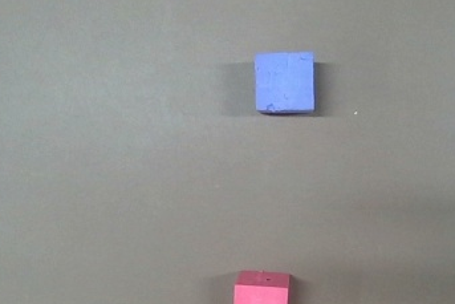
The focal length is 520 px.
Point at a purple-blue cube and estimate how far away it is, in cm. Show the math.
Pixel: (281, 72)
Edge pixels: (284, 52), (284, 113)
Size in pixels = 113 - 52 = 61 px
Actual size: about 6.2 cm
Depth = focal length * actual size / size in pixels = 520 * 6.2 / 61 = 52.9 cm
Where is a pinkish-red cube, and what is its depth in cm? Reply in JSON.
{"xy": [260, 294], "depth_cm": 56.9}
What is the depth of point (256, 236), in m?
0.619
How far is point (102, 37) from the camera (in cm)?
58.9
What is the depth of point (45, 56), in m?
0.594
